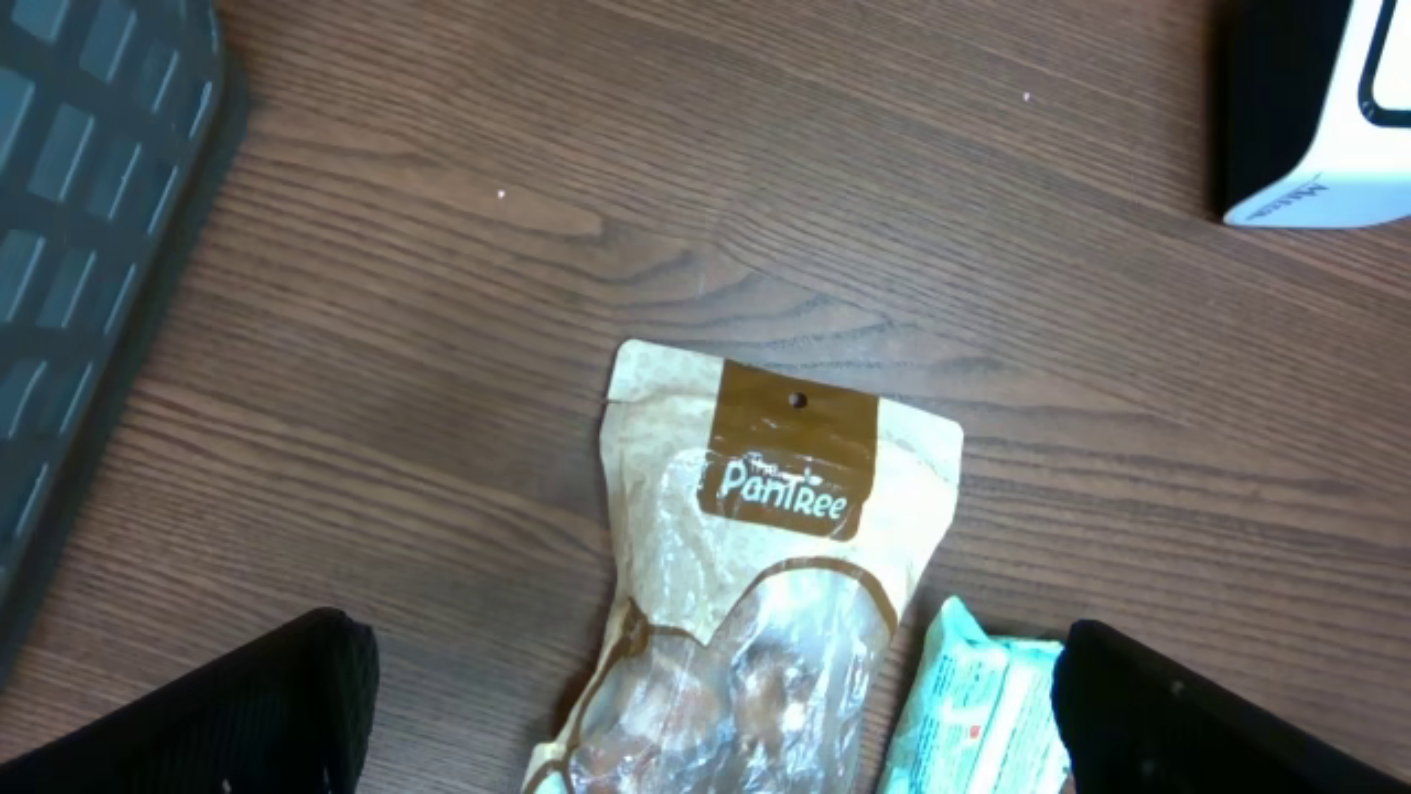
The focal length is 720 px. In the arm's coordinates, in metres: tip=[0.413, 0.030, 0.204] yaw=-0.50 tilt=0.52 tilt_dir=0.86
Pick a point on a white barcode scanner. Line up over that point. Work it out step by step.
White barcode scanner: at (1315, 51)
Spot straight below the gripper: (650, 509)
Offset right in the picture ~ 0.257 m
Offset up in the picture ~ 0.180 m
Picture right, in the arm's axes = (cos(yaw), sin(yaw)) = (cos(-0.50), sin(-0.50)) = (0.878, -0.479)
Picture up, in the arm's axes = (-sin(yaw), cos(yaw)) = (0.479, 0.878)
Move = offset right * picture right + offset up * picture up = 0.257 * (0.878, -0.479) + 0.180 * (0.479, 0.878) = (0.312, 0.035) m
New position = tip + move = (0.413, 0.030) + (0.312, 0.035) = (0.725, 0.065) m
Length of the move = sqrt(0.312**2 + 0.035**2) = 0.314 m
Lined up already (within 0.02 m)? 0.314 >= 0.02, so no
